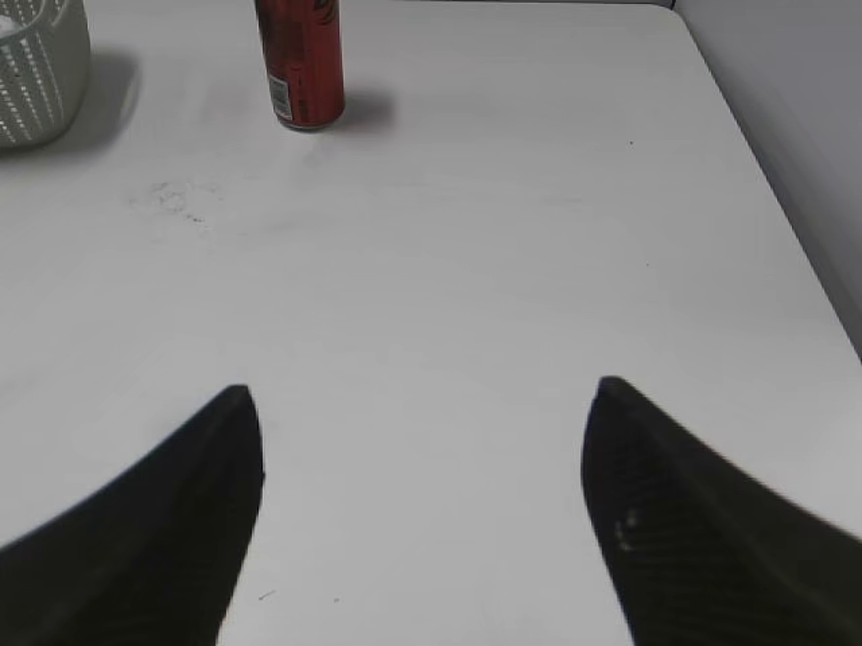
(1) Lateral offset direction of the basket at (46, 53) relative to the TCP: left or right?
Solution: left
(2) Is the basket still farther away than 700 millimeters along the line the tool tip is pointing? Yes or no?
Solution: no
